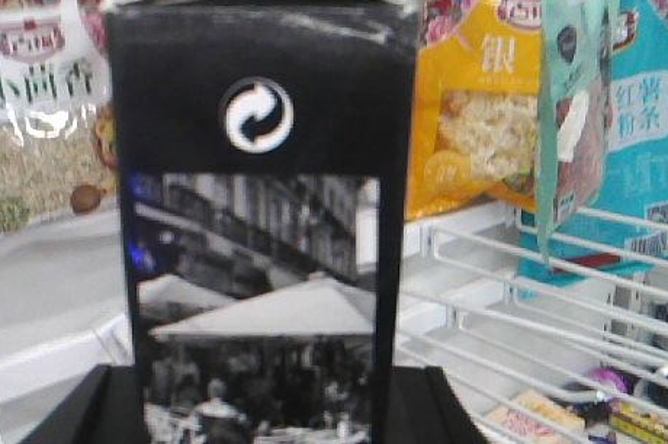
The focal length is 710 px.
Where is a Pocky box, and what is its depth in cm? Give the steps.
Pixel: (262, 99)
Opposite edges: (128, 296), (395, 296)
Size in the image = 395 - 128 = 267 px
Physical size ≈ 3.1 cm
Distance from the camera = focal length × physical size / size in the image = 710 × 3.1 / 267 = 8.2 cm
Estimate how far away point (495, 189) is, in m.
0.744
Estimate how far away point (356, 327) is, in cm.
8.3
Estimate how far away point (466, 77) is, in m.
0.687
